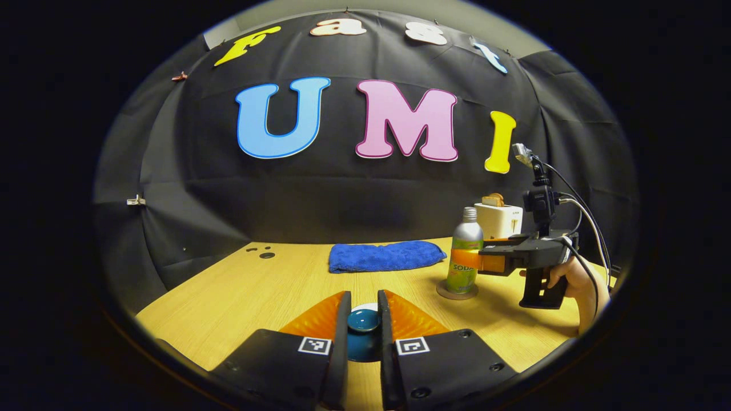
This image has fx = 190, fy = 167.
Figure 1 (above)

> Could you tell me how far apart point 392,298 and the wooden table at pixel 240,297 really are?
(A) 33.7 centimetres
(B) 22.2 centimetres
A
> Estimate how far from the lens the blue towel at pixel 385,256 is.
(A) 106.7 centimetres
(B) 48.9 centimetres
B
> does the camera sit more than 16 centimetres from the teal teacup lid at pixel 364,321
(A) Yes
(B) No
B
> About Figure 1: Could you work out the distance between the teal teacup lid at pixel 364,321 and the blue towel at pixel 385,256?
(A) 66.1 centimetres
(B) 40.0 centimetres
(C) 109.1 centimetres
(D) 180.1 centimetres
B
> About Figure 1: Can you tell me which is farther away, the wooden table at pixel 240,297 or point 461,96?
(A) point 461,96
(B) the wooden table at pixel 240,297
A
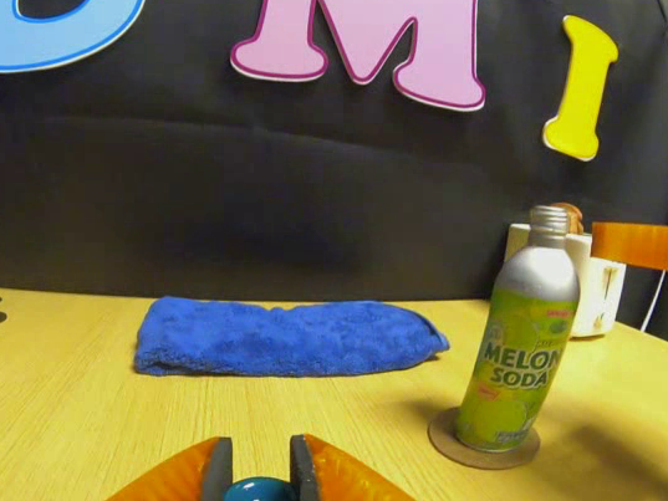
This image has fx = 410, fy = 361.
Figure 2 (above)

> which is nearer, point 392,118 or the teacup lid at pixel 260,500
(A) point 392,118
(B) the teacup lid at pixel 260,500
B
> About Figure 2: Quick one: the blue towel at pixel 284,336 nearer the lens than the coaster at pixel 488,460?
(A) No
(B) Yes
A
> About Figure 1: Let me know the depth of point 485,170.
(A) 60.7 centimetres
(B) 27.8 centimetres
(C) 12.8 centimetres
A
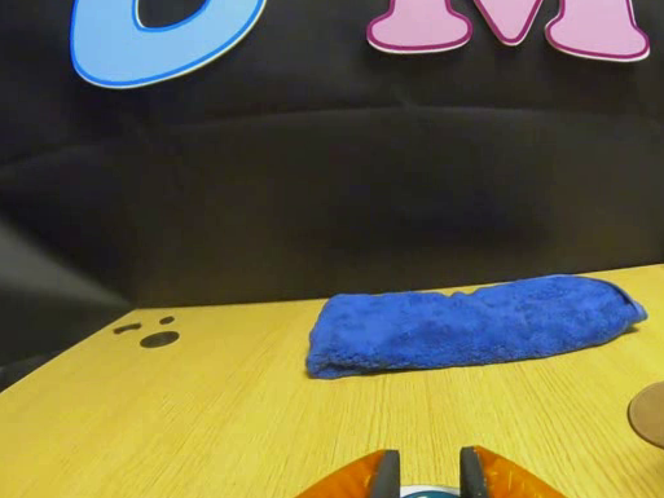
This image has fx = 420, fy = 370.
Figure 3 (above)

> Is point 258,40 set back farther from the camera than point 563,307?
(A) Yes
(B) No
A
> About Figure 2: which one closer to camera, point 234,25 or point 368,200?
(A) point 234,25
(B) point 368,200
A
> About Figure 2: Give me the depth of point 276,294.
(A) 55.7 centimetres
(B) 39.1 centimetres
A
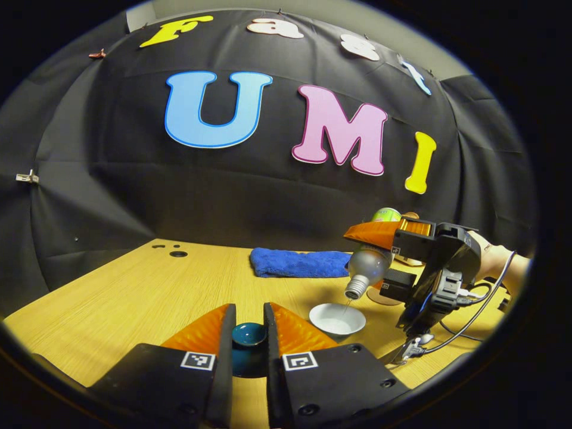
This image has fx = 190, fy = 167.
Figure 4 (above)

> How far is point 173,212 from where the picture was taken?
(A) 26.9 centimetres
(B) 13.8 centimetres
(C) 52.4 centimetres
C
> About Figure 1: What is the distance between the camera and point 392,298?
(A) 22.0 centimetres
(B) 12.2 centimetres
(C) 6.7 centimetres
B
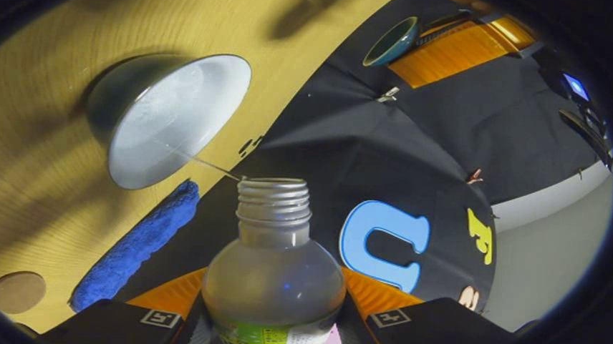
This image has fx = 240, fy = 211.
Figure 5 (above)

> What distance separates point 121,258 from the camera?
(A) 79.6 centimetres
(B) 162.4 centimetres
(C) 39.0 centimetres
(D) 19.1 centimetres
D
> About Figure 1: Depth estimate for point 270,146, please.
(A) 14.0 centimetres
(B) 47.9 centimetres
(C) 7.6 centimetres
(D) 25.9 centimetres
B
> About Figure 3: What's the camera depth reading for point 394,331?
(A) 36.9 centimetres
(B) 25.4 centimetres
A
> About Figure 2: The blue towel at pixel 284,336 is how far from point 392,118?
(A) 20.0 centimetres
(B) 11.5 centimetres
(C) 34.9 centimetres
C
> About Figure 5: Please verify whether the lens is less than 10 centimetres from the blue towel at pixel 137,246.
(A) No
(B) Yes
A
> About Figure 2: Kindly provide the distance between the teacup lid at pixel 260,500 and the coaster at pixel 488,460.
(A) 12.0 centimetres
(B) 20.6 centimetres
B
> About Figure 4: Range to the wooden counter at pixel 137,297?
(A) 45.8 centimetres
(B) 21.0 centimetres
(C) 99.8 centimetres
B
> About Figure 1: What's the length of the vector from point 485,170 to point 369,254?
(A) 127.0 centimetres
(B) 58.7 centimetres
B
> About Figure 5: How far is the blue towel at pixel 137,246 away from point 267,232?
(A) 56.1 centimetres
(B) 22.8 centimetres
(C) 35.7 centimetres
B
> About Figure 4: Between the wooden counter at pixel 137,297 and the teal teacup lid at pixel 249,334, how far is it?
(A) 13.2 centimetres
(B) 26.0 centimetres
B
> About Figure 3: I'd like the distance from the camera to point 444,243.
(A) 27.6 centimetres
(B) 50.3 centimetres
B
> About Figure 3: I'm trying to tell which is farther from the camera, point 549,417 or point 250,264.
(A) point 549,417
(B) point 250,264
B
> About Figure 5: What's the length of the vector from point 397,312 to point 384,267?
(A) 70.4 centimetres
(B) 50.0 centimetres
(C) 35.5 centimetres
B
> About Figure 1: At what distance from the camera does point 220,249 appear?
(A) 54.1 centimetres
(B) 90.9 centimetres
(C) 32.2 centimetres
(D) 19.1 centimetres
A
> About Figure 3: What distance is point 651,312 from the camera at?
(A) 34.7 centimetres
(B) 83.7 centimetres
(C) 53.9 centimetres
A
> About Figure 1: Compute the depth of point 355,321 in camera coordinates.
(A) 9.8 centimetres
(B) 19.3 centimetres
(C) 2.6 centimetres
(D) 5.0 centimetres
A
